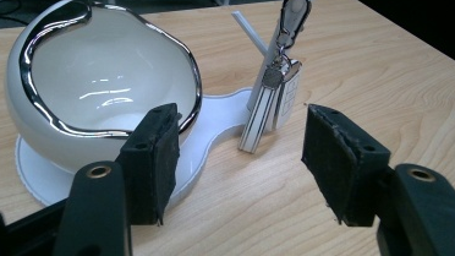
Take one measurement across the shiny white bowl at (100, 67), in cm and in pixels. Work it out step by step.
True size ~ 13.2 cm
Edge pixels: (8, 103), (191, 52)
Size in the image = sqrt((191 - 8)**2 + (103 - 52)**2) = 190 px
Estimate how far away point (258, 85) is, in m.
0.268
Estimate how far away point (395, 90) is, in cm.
38.8
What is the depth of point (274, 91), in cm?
23.9
